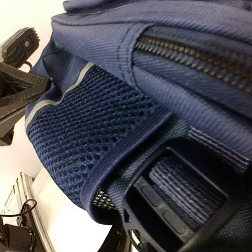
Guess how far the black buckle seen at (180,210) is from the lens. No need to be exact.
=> 5 centimeters
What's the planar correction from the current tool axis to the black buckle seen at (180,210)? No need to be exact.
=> right: 1 centimeter, up: 4 centimeters
